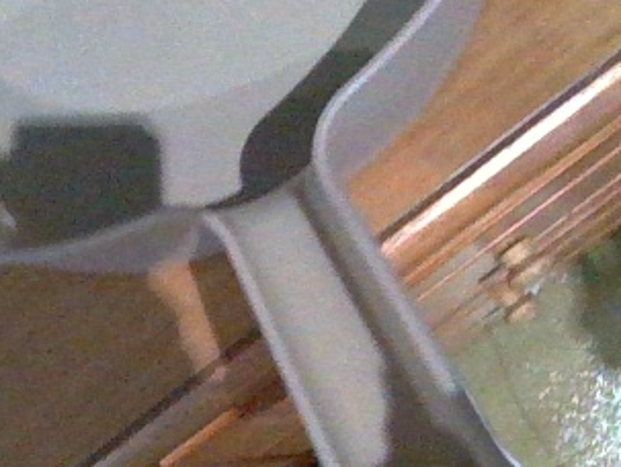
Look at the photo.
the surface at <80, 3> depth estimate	11.5 inches
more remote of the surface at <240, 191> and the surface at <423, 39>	the surface at <240, 191>
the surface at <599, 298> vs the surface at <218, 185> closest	the surface at <218, 185>
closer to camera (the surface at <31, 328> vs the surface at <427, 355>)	the surface at <427, 355>
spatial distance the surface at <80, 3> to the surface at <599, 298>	20.6 inches
